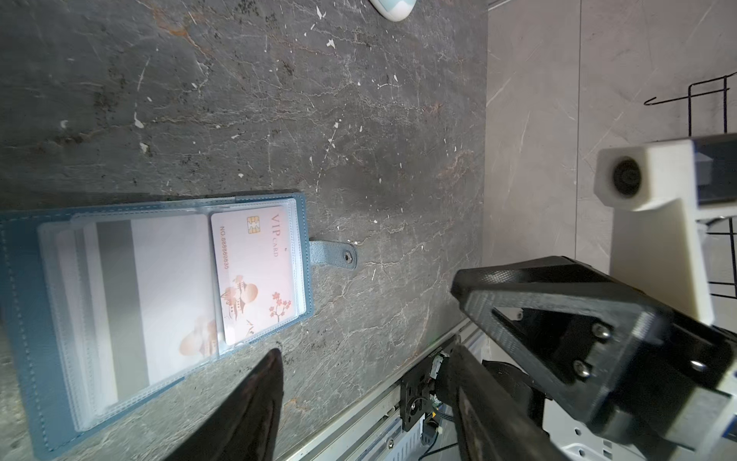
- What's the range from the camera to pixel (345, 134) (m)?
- 0.270 m
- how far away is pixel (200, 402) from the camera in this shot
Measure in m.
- 0.173 m
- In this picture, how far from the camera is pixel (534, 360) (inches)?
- 5.4 in
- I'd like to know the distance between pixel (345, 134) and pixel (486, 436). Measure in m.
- 0.249 m
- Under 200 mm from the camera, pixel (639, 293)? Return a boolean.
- true
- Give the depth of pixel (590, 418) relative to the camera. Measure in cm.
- 12.9 cm
